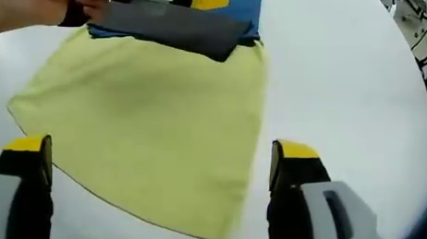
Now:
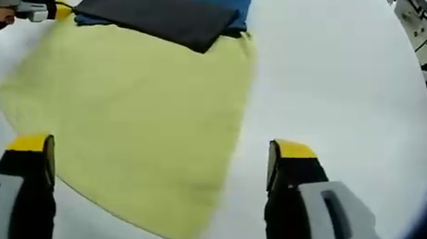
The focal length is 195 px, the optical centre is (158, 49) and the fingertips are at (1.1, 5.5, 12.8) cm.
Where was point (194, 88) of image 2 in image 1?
[214, 93]
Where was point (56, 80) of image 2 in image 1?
[73, 90]
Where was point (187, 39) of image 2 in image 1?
[205, 49]
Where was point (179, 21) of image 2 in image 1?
[196, 32]
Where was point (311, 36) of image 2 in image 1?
[317, 42]
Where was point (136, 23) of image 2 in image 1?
[153, 35]
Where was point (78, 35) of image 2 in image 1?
[93, 47]
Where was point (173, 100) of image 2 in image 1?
[194, 105]
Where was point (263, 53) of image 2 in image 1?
[274, 61]
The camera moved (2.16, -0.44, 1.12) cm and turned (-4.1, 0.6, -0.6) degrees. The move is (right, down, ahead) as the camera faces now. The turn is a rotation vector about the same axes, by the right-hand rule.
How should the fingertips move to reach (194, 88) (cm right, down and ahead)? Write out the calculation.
Same point in image 1: (214, 93)
Lens distortion: too large to triangulate
Depth by eye ≈ 19.5 cm
Right of the camera = (x - centre x) · depth / focal length = (194 - 158) · 19.5 / 195 = 3.6 cm
Down from the camera = (y - centre y) · depth / focal length = (88 - 49) · 19.5 / 195 = 3.9 cm
From the fingertips = (right, down, depth) - fingertips = (3.6, 3.9, 19.5) - (1.1, 5.5, 12.8) = (2.5, -1.6, 6.7) cm
Is that point where the fingertips would close? no
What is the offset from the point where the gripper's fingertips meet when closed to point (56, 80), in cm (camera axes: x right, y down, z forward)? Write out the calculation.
Same point in image 1: (73, 90)
Lens distortion: too large to triangulate
Depth by eye ≈ 24.3 cm
Right of the camera ≈ -14.1 cm
Down from the camera ≈ 4.3 cm
From the fingertips = (right, down, depth) - fingertips = (-14.1, 4.3, 24.3) - (1.1, 5.5, 12.8) = (-15.2, -1.2, 11.5) cm
Is that point where the fingertips would close? no
